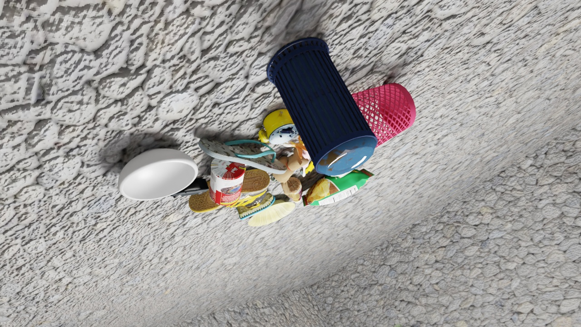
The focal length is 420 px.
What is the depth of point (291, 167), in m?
1.147
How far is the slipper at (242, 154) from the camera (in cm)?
103.5
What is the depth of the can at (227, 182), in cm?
109.5
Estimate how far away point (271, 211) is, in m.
1.523
